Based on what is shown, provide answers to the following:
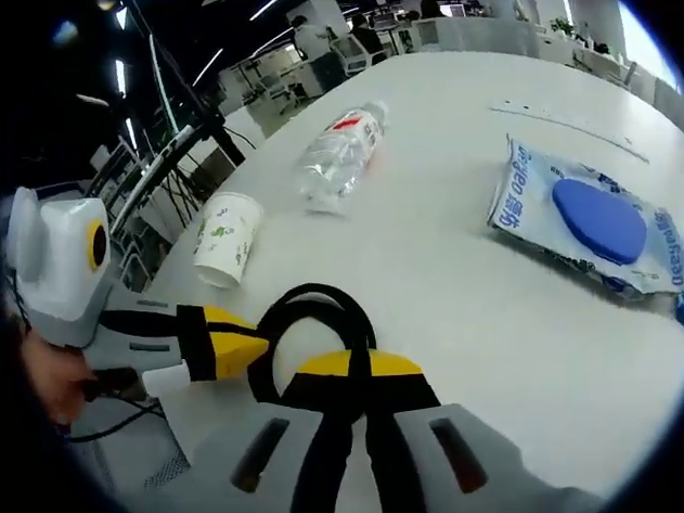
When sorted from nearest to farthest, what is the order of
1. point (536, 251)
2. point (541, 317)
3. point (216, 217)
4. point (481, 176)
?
1. point (541, 317)
2. point (536, 251)
3. point (481, 176)
4. point (216, 217)

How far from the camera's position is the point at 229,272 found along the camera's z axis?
0.192 metres

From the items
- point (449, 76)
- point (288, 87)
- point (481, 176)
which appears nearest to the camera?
point (481, 176)

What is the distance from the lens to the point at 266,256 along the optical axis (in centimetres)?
22.7

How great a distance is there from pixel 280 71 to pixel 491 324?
5.088m

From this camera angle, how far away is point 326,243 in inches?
7.93

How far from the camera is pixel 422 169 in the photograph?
20.5cm

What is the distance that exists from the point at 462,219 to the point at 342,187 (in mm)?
112

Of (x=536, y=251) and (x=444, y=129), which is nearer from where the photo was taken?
(x=536, y=251)

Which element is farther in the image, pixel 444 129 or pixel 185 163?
pixel 185 163

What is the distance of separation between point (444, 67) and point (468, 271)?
0.579 meters

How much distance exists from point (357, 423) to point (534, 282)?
144 mm

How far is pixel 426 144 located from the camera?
22.5 centimetres

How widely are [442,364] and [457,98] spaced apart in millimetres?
376

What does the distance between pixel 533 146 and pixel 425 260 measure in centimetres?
19.1

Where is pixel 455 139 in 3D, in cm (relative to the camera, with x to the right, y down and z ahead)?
(12.8, -13.3, 21.2)

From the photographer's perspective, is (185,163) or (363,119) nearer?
(363,119)

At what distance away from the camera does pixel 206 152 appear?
1479 mm

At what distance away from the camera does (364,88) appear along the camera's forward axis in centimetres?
44.4

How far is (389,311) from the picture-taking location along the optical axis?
14.4 cm

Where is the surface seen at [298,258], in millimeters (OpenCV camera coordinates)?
(-39, 2, 205)

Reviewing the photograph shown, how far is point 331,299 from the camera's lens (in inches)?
6.55

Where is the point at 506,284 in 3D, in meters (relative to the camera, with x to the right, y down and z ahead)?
(0.104, 0.019, 0.118)
